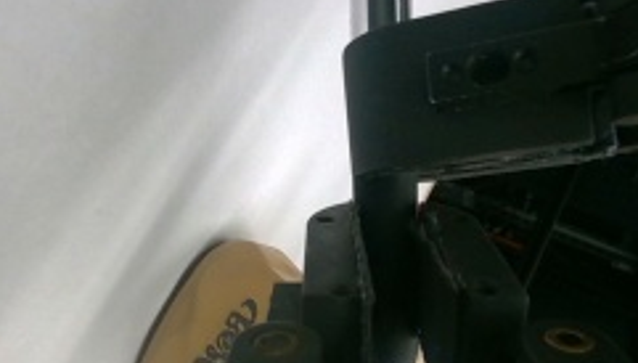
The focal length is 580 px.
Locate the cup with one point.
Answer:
(213, 345)

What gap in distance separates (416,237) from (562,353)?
2.7cm

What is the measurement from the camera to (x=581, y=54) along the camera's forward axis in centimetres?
7.7

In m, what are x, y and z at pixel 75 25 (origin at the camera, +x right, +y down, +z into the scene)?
(-0.059, -0.038, 0.144)

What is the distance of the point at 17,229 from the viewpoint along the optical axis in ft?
0.490

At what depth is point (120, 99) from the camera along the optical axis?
16.5 centimetres

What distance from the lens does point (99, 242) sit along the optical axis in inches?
6.96

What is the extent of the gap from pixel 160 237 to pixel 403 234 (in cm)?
13.7

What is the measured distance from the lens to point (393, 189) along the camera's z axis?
0.085 metres

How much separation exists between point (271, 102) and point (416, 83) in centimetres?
16.2

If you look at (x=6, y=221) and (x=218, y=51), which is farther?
(x=218, y=51)

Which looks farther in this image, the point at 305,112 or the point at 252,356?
the point at 305,112

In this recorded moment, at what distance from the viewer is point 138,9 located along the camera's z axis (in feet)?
0.521

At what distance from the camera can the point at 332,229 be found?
0.289ft

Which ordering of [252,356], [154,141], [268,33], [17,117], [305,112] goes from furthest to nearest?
[305,112], [268,33], [154,141], [17,117], [252,356]

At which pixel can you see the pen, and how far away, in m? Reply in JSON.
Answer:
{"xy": [385, 231], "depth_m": 0.084}

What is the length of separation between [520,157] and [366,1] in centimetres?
3.5

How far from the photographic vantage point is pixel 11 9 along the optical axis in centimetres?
12.9

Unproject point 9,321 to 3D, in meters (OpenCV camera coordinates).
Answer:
(-0.085, 0.039, 0.157)
